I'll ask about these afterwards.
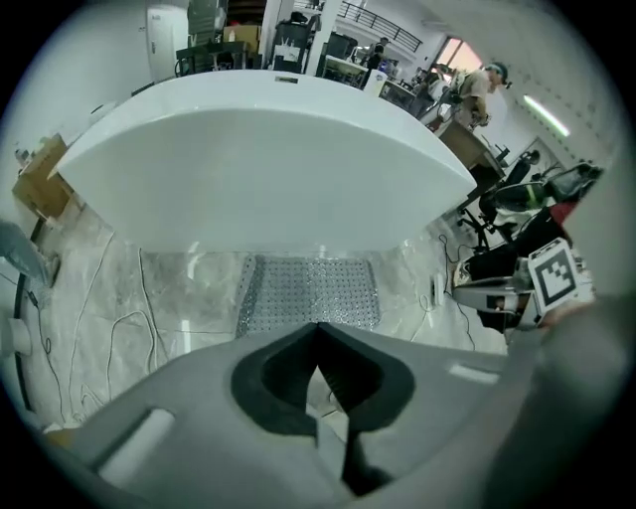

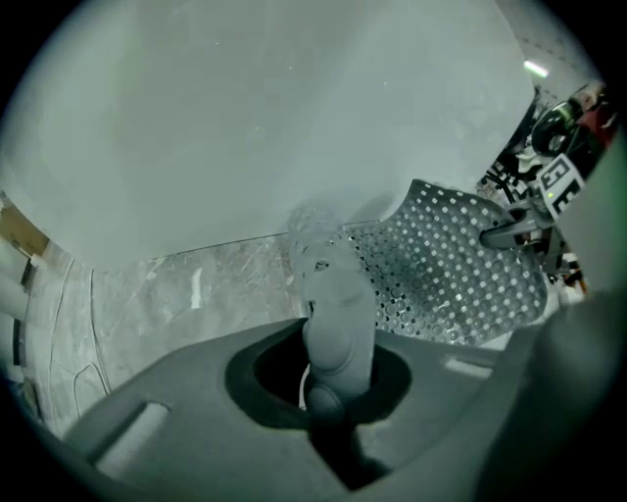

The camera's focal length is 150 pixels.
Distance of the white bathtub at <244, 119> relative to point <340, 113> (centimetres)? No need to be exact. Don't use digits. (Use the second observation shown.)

twelve centimetres

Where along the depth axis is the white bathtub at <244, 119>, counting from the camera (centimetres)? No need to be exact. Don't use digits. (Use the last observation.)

thirteen centimetres

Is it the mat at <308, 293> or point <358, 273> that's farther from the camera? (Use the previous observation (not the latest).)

point <358, 273>

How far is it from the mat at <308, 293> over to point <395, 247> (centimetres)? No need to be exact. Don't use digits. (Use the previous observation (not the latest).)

fifty-six centimetres

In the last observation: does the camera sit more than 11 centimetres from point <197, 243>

yes

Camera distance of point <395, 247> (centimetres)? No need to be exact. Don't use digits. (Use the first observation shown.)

eighty-two centimetres

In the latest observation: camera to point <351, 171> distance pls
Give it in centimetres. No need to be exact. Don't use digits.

twenty-four centimetres

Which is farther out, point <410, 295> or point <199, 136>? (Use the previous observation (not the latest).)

point <410, 295>

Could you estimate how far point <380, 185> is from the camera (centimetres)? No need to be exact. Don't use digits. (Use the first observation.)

thirty-six centimetres

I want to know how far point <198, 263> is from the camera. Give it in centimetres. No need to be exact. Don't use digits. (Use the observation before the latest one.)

fifty-four centimetres

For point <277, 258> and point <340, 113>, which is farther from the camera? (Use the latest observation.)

point <277, 258>

